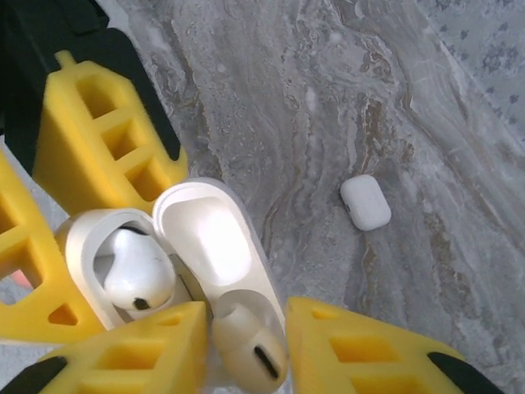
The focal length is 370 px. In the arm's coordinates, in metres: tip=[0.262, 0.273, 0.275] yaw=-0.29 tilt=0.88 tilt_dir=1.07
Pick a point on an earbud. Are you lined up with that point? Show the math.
Earbud: at (139, 284)
Spot straight below the gripper: (246, 315)
Gap right in the image ≈ -0.027 m
Gap up in the image ≈ 0.006 m
Image right, in the arm's axes = (cos(yaw), sin(yaw)) = (cos(-0.29), sin(-0.29)) = (0.958, -0.286)
Image up, in the arm's axes = (-sin(yaw), cos(yaw)) = (0.286, 0.958)
Move = gap right × image right + gap up × image up = -0.027 × (0.958, -0.286) + 0.006 × (0.286, 0.958) = (-0.024, 0.013) m
New position = tip + move = (0.262, 0.273) + (-0.024, 0.013) = (0.238, 0.286) m
Distance to move = √((-0.024)² + 0.013²) = 0.027 m
Lined up (within 0.02 m)? 0.027 ≥ 0.02, so no
